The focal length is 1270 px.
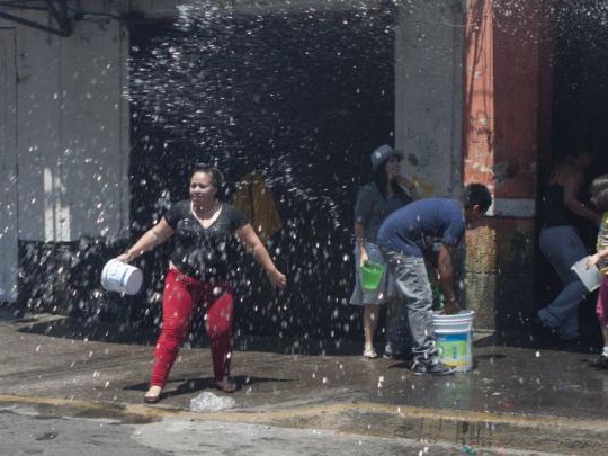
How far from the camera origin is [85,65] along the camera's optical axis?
1219 cm

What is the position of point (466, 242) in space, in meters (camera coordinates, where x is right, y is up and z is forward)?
(1.31, -0.12, 10.26)

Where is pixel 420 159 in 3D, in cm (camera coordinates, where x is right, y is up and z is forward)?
(96, 57, 1047)

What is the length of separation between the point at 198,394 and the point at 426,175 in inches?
116

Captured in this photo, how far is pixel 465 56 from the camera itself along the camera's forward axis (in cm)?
1022

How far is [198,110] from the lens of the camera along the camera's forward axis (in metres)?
11.6

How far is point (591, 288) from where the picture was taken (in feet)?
29.5

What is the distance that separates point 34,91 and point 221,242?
4.73 metres

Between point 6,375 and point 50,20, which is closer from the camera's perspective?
point 6,375

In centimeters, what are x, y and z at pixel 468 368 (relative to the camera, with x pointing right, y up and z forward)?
(117, -100, 906)

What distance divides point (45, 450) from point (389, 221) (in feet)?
10.7

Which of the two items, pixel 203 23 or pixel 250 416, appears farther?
pixel 203 23

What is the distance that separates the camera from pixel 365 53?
422 inches

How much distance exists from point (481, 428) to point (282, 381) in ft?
7.12

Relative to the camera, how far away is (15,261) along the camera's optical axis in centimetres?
1282

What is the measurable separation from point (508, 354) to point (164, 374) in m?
2.72

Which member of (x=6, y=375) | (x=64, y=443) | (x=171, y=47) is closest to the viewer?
(x=64, y=443)

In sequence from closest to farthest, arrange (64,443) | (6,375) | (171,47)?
(64,443), (6,375), (171,47)

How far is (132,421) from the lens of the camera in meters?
8.04

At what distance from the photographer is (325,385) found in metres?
8.88

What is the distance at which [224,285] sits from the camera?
8.60 metres

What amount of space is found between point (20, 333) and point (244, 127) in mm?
2855

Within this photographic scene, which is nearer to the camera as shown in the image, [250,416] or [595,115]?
[250,416]
